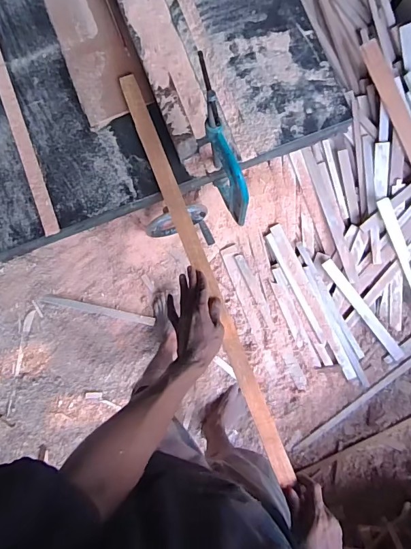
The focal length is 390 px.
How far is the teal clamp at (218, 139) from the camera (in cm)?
54.6
